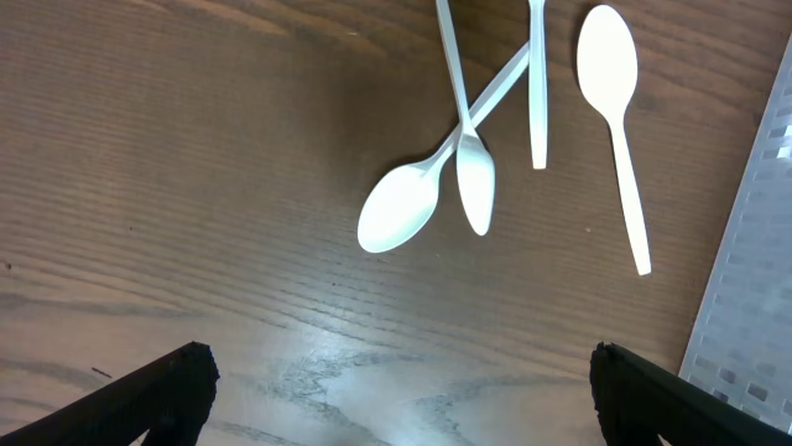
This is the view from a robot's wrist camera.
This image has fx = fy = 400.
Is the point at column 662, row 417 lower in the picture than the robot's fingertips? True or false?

True.

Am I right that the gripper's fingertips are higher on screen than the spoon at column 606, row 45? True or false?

False.

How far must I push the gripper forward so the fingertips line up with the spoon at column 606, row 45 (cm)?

19.4 centimetres.

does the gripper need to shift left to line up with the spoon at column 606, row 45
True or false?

False.

